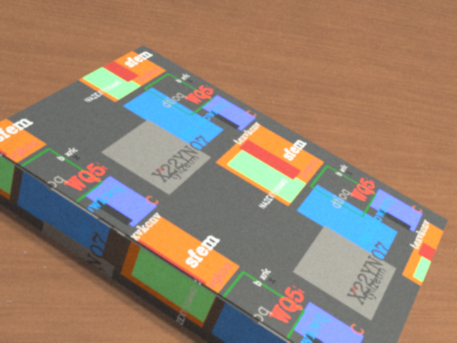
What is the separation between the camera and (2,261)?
11.42 inches

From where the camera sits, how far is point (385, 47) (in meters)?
0.587

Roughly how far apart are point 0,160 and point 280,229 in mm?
129

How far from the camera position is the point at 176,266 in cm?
28.1

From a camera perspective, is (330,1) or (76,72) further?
(330,1)

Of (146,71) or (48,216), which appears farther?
(146,71)

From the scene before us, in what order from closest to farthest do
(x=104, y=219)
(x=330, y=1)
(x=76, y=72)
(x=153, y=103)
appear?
(x=104, y=219), (x=153, y=103), (x=76, y=72), (x=330, y=1)

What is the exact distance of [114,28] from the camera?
0.468 metres

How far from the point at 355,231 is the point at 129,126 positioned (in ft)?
0.402

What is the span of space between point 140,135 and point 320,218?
97 mm

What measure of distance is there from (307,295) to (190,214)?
0.062m

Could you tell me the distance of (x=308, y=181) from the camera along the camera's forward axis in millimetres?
355

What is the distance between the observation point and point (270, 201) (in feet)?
1.091

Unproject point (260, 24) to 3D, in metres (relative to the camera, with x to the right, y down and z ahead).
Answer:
(0.026, -0.115, 0.544)

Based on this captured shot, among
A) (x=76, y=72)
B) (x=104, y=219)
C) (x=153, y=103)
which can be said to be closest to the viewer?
(x=104, y=219)

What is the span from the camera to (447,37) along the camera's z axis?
0.650 m

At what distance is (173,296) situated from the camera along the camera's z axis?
288 mm

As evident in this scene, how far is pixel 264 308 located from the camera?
0.913ft

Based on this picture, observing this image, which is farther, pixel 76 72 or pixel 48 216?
pixel 76 72

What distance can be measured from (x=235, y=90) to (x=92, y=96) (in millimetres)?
128

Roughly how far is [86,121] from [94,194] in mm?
52

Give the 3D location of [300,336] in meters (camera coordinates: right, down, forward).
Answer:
(0.028, 0.065, 0.273)

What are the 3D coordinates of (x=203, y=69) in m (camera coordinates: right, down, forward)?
(-0.017, -0.068, 0.463)
